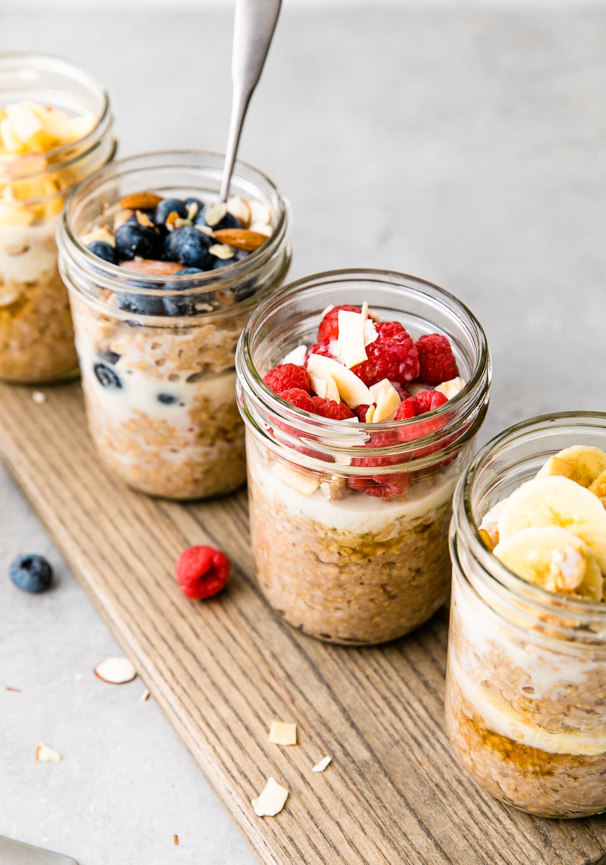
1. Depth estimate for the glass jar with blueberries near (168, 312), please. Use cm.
48.3 centimetres
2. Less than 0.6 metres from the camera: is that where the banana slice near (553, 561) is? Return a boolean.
True
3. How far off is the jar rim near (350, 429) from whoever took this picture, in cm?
42.8 centimetres
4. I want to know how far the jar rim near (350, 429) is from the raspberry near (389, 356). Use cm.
3.8 centimetres
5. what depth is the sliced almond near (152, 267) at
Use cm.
49.2 centimetres
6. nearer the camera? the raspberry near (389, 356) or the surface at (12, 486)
The raspberry near (389, 356)
